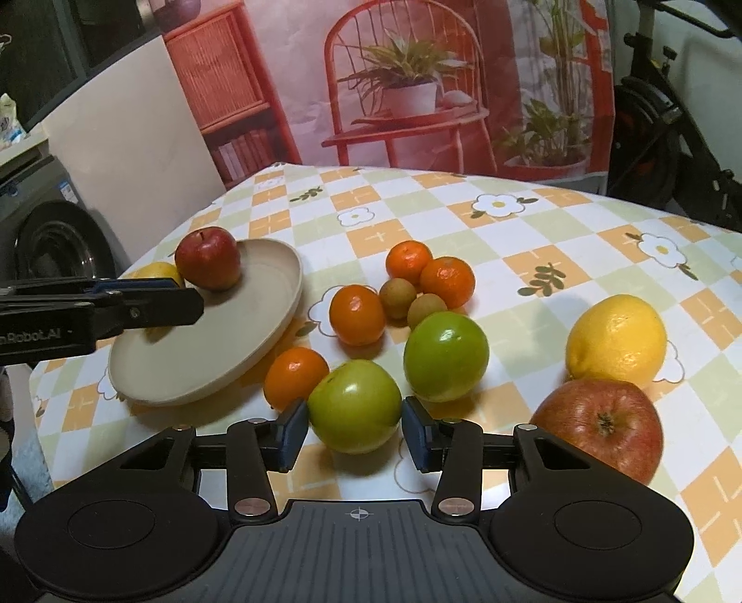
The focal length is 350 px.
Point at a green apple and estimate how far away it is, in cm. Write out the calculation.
Position in the image: (354, 405)
Opposite edges: (323, 442), (389, 375)
Size in the image = sqrt((389 - 323)^2 + (442 - 375)^2) = 94 px
True size ≈ 3.9 cm
Distance from the camera = focal length * true size / size in the image = 350 * 3.9 / 94 = 14.5 cm
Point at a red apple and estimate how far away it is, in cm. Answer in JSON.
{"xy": [207, 256], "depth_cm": 28.4}
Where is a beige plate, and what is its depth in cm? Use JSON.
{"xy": [179, 365], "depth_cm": 26.0}
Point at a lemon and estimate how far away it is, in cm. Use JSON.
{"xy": [619, 340], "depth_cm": 13.1}
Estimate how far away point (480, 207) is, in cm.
33.3
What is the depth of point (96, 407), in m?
0.255
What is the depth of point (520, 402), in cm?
17.5
